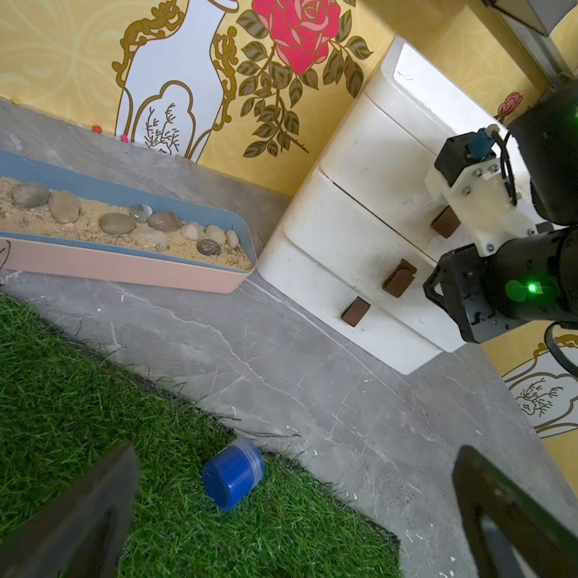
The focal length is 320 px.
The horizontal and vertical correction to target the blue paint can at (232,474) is 4.0 cm left and 12.5 cm down.
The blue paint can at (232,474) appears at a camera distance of 22.3 cm.
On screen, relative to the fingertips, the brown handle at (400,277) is higher.
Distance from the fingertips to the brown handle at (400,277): 30.5 cm.
